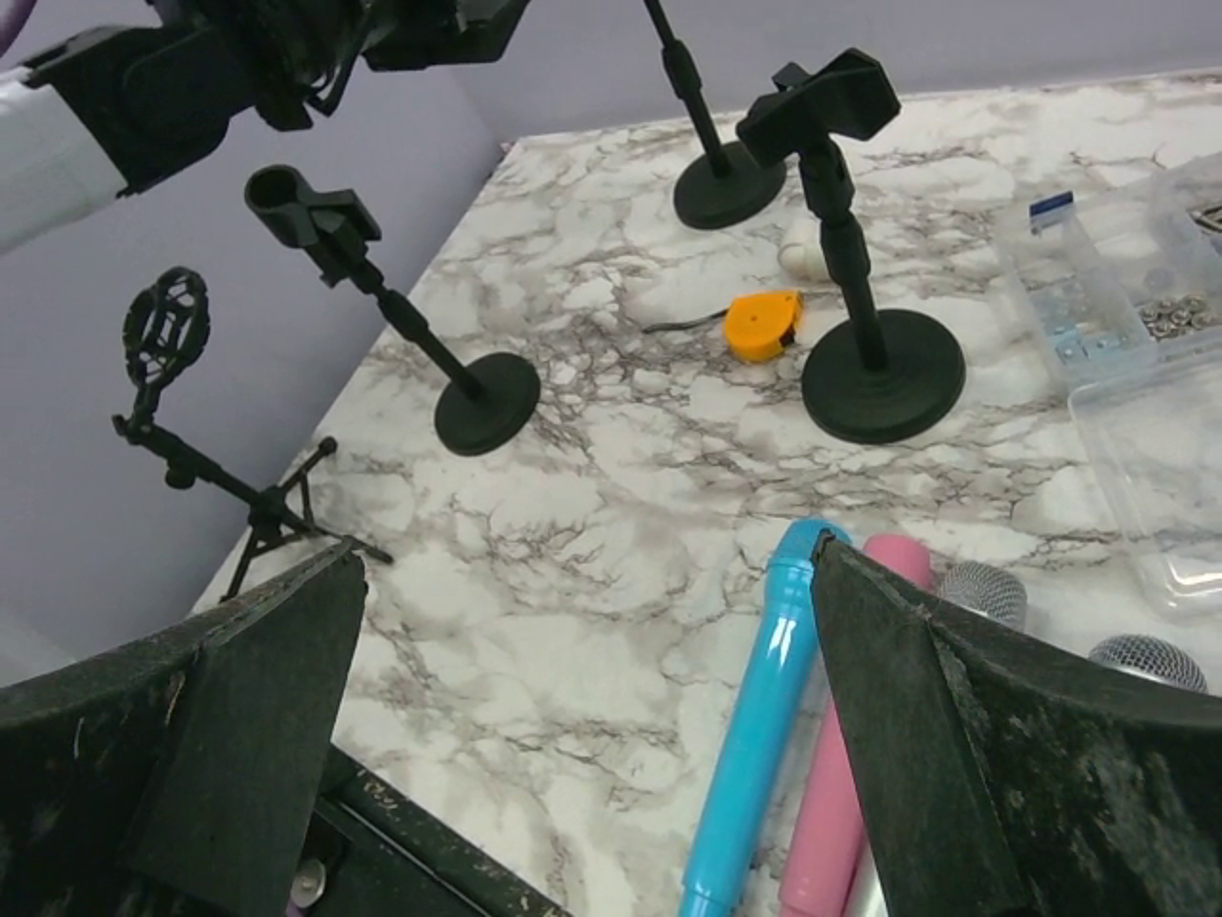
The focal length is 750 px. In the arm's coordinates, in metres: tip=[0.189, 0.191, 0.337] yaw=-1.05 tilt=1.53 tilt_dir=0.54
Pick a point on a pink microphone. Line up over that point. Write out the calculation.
Pink microphone: at (829, 831)
Where the gripper would land: (875, 844)
Error right in the picture ≈ -0.016 m
Error up in the picture ≈ 0.002 m
Picture right, in the arm's axes = (cos(yaw), sin(yaw)) = (cos(-1.05), sin(-1.05)) = (0.498, -0.867)
Picture up, in the arm's axes = (-sin(yaw), cos(yaw)) = (0.867, 0.498)
Move = error right × picture right + error up × picture up = -0.016 × (0.498, -0.867) + 0.002 × (0.867, 0.498) = (-0.006, 0.015) m
New position = tip + move = (0.189, 0.191) + (-0.006, 0.015) = (0.183, 0.206) m
Length of the move = √((-0.006)² + 0.015²) = 0.016 m
Already lined up (within 0.02 m)? 0.016 < 0.02, so yes
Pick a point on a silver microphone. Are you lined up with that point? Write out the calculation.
Silver microphone: at (1148, 658)
Where the gripper would land: (875, 844)
Error right in the picture ≈ 0.142 m
Error up in the picture ≈ 0.055 m
Picture right, in the arm's axes = (cos(yaw), sin(yaw)) = (cos(-1.05), sin(-1.05)) = (0.498, -0.867)
Picture up, in the arm's axes = (-sin(yaw), cos(yaw)) = (0.867, 0.498)
Move = error right × picture right + error up × picture up = 0.142 × (0.498, -0.867) + 0.055 × (0.867, 0.498) = (0.118, -0.096) m
New position = tip + move = (0.189, 0.191) + (0.118, -0.096) = (0.307, 0.095) m
Length of the move = √(0.118² + (-0.096)²) = 0.152 m
Lined up (within 0.02 m)? 0.152 ≥ 0.02, so no
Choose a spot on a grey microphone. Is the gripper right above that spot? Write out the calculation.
Grey microphone: at (978, 587)
Where the gripper would land: (875, 844)
Error right in the picture ≈ 0.084 m
Error up in the picture ≈ 0.105 m
Picture right, in the arm's axes = (cos(yaw), sin(yaw)) = (cos(-1.05), sin(-1.05)) = (0.498, -0.867)
Picture up, in the arm's axes = (-sin(yaw), cos(yaw)) = (0.867, 0.498)
Move = error right × picture right + error up × picture up = 0.084 × (0.498, -0.867) + 0.105 × (0.867, 0.498) = (0.133, -0.021) m
New position = tip + move = (0.189, 0.191) + (0.133, -0.021) = (0.322, 0.170) m
Length of the move = √(0.133² + (-0.021)²) = 0.135 m
Lined up (within 0.02 m)? 0.135 ≥ 0.02, so no
